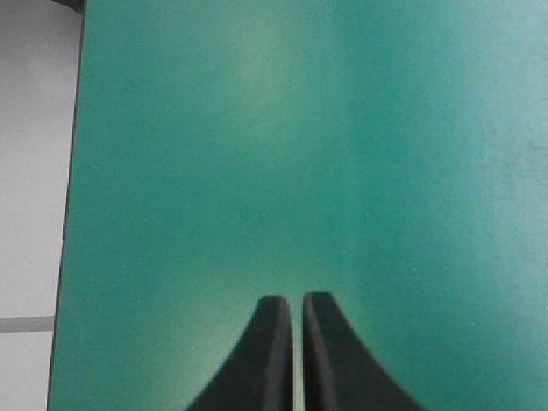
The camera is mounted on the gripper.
I'd like the distance from the camera to pixel (448, 96).
Answer: 32.0 cm
Tell me by how much pixel (135, 22) is farther from the camera than pixel (221, 310).
Answer: 6.3 cm
Camera-to-pixel (335, 79) range?
Answer: 34.6 cm
Along the viewing direction, how far away is pixel (277, 119)?
Answer: 35.6 cm
